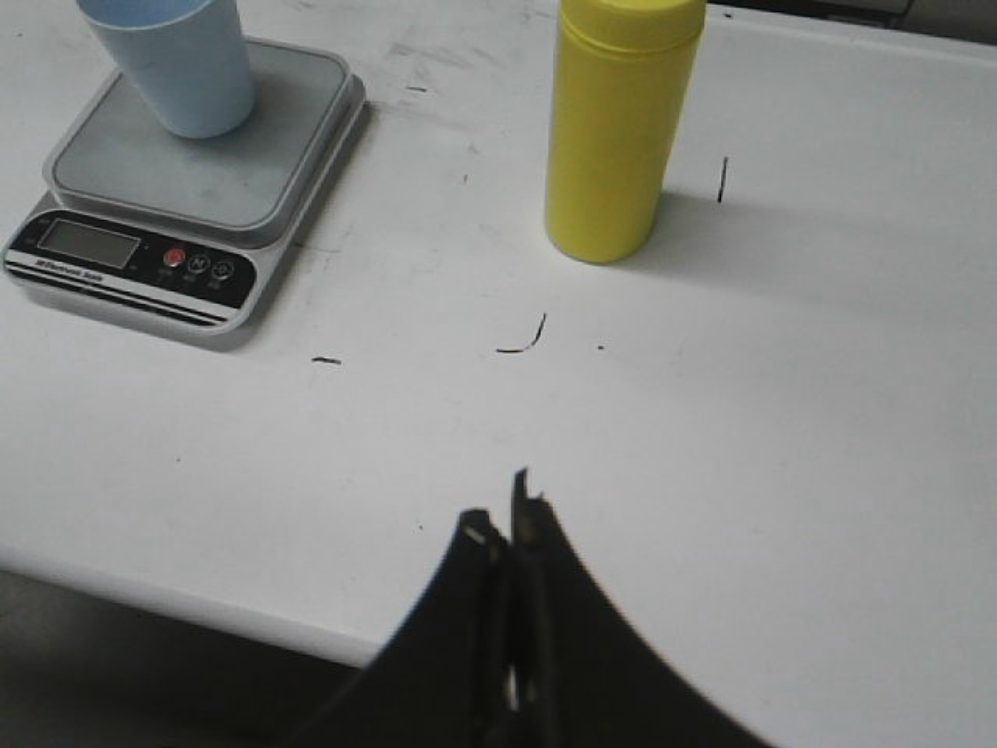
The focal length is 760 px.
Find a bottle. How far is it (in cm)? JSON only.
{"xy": [625, 50], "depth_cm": 31.6}
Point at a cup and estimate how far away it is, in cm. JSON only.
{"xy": [178, 50], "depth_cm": 37.9}
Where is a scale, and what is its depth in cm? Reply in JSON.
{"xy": [161, 232], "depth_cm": 43.1}
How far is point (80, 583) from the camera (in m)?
0.35
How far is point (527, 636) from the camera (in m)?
0.09
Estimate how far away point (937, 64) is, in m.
0.52
